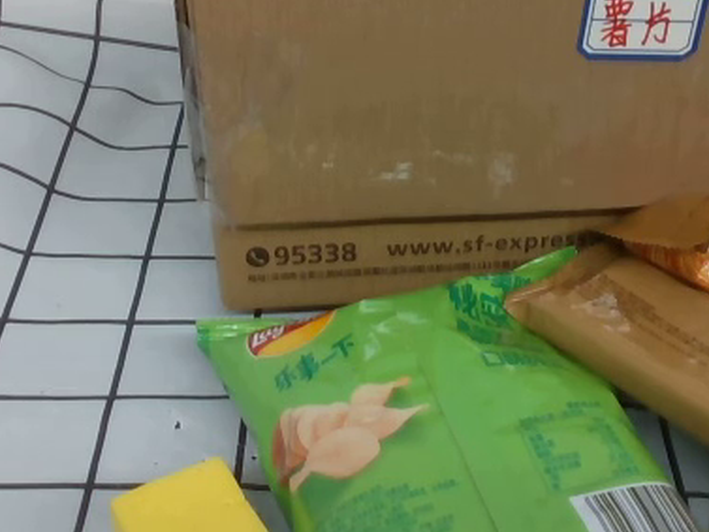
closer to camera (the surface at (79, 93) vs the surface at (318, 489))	surface at (318, 489)
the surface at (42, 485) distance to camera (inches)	14.7
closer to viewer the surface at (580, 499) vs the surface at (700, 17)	surface at (580, 499)
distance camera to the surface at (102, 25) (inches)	23.2
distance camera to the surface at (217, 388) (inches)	16.1
